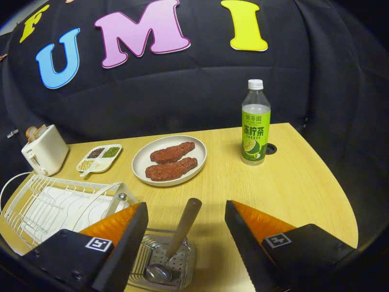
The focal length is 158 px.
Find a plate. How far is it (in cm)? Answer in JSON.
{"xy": [140, 162], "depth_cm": 41.3}
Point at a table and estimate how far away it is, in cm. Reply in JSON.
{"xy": [298, 189], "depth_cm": 23.4}
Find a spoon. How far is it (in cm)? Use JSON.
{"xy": [175, 243], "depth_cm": 12.7}
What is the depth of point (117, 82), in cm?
53.7
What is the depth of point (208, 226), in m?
0.222
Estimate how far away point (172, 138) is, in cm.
46.9
